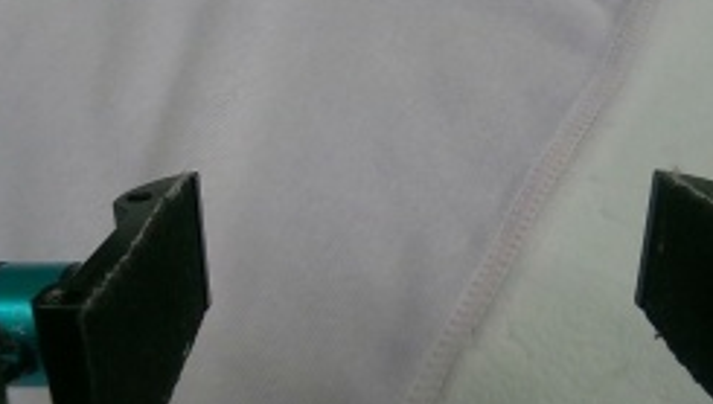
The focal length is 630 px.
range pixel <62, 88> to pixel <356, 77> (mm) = 95
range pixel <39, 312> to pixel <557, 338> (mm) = 112
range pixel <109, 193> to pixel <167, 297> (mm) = 99
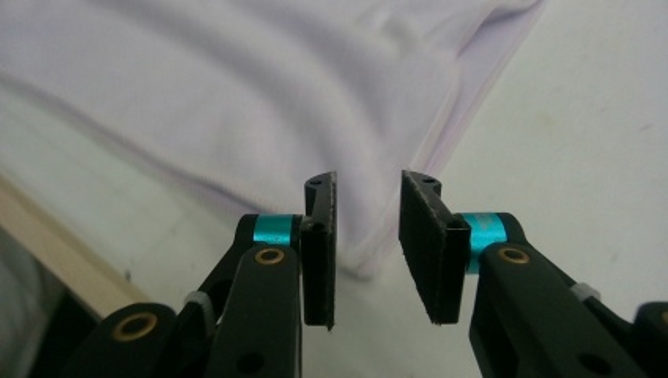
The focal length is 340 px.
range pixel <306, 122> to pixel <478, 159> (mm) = 103
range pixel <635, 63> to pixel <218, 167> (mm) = 292
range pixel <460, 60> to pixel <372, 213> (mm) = 147
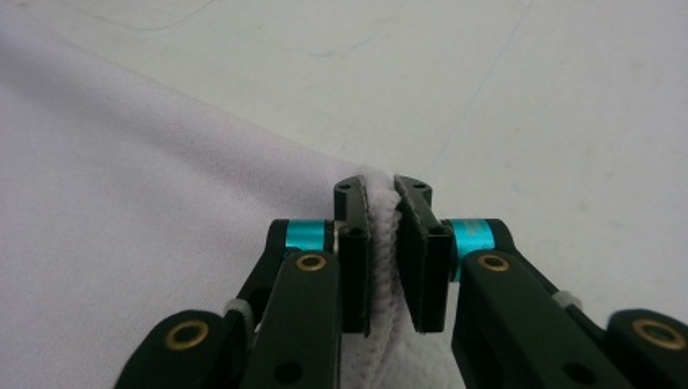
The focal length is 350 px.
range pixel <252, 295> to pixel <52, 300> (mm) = 113
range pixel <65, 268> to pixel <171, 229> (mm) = 43
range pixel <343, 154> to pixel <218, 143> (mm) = 57
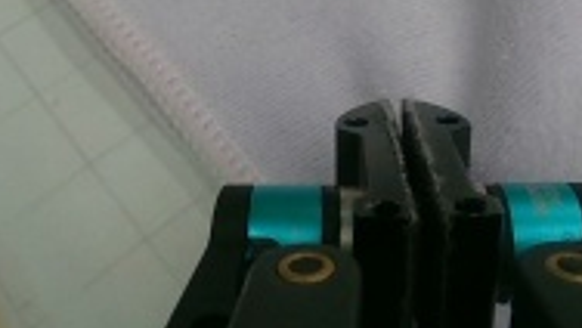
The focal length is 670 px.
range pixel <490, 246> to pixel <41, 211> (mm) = 85
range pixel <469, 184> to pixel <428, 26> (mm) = 70
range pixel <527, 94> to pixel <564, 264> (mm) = 62
